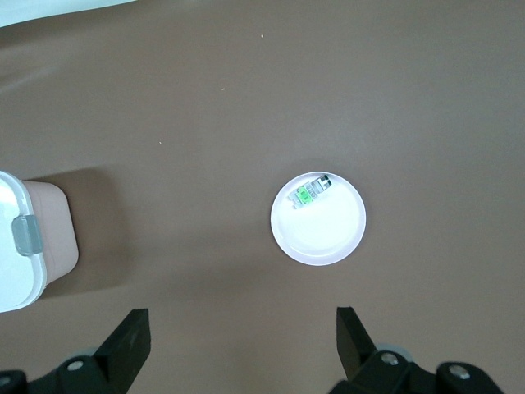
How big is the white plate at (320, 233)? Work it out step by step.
Actual size ~ 18.4 cm
Edges: (318, 171), (318, 265)
Size in pixels = 265 - 171 = 94 px
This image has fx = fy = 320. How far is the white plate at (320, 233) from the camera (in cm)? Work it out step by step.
Distance from the camera = focal length * actual size / size in pixels = 320 * 18.4 / 94 = 62.6 cm
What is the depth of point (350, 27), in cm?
60.9
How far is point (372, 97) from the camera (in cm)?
61.4
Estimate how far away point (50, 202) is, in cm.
59.7
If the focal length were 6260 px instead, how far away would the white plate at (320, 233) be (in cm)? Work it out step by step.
Distance from the camera = focal length * actual size / size in pixels = 6260 * 18.4 / 94 = 1225.4 cm
